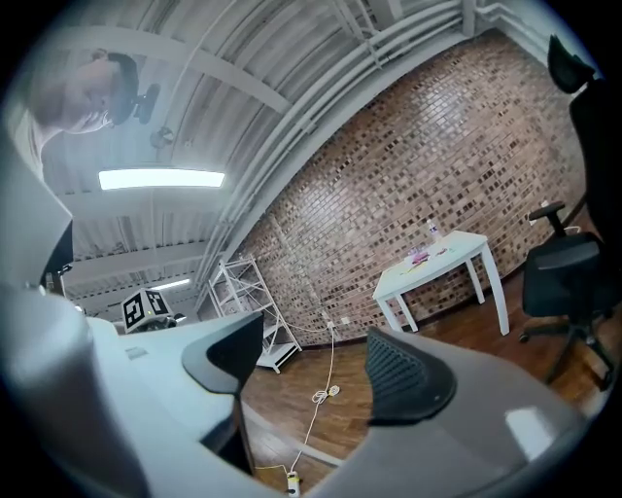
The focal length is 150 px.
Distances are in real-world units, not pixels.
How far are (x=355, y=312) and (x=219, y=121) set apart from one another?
2726 millimetres

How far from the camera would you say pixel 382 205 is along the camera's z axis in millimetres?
1354

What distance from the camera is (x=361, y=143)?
4.483 feet

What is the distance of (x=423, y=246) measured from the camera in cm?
118.5

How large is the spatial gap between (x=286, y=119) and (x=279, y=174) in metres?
0.85

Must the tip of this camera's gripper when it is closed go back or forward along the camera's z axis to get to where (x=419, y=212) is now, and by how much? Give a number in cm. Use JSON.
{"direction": "forward", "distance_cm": 106.6}

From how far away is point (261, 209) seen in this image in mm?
2322

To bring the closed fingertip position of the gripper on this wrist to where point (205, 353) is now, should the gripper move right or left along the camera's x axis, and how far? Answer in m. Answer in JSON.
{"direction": "left", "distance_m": 0.036}

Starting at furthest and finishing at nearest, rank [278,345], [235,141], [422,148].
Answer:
1. [278,345]
2. [235,141]
3. [422,148]

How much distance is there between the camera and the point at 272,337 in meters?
2.57

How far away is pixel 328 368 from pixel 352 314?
724 millimetres

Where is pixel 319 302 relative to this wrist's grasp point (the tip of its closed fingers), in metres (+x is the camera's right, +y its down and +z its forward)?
(0.106, 0.743, 1.808)

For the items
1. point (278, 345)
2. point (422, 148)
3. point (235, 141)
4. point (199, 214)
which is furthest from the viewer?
point (278, 345)

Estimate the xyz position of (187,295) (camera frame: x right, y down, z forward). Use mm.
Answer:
(-4642, 1924, 4327)

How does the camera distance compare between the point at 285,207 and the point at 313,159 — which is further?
the point at 285,207

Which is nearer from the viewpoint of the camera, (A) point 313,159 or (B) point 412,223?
(B) point 412,223

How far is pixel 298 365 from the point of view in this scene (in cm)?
179.5

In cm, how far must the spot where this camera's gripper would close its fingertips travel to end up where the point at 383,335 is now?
6.0

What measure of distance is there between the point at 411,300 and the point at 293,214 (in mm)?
1741

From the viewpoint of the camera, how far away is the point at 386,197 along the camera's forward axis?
1325 mm

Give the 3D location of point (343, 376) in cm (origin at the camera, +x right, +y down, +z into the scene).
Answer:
(32.1, 135.4, 117.1)

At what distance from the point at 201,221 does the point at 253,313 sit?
3.19m

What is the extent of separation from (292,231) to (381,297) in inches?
57.18

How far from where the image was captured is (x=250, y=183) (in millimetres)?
1970

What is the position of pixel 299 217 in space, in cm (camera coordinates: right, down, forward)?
(-16.1, -34.8, 192.7)

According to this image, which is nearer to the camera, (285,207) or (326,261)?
(326,261)

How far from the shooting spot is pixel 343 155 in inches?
58.74
